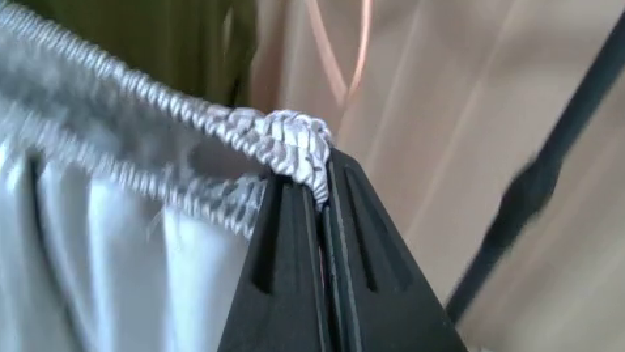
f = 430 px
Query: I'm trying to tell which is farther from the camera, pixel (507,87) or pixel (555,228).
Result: pixel (555,228)
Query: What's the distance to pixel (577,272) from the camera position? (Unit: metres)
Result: 0.713 meters
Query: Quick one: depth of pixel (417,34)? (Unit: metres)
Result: 0.591 meters
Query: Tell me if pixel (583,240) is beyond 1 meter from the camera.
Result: no
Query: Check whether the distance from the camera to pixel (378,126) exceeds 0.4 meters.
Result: yes
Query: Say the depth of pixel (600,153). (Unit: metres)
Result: 0.597 meters
